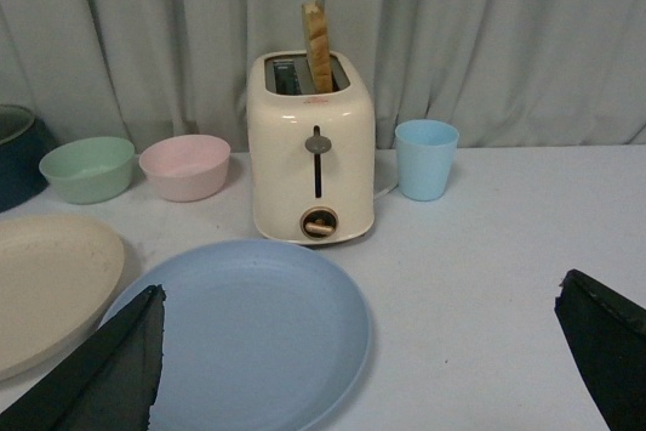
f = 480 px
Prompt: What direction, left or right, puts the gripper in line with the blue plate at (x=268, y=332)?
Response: left

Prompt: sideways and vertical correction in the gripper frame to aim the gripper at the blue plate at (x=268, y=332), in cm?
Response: left by 3.9, down by 25.8

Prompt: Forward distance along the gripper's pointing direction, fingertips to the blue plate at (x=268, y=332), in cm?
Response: 22.4

